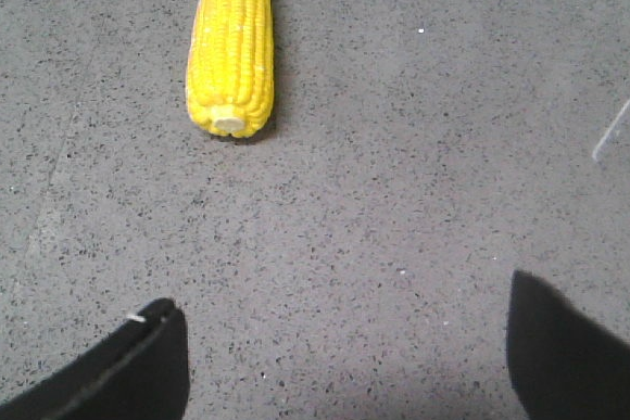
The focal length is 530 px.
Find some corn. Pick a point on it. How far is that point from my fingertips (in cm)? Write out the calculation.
Where the fingertips would meet: at (354, 333), depth ≈ 11.7 cm
Corn: at (230, 39), depth ≈ 31.7 cm
Forward = object depth - fingertip depth = 31.7 - 11.7 = 20.0 cm
Right of the fingertips ≈ -6.8 cm
Down from the fingertips ≈ -11.9 cm
Total distance = √(forward² + right² + down²) = √(20.0² + (-6.8)² + (-11.9)²) = 24.2 cm
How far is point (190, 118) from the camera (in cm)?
33.9
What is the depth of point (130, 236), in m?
0.292
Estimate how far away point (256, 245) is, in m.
0.294
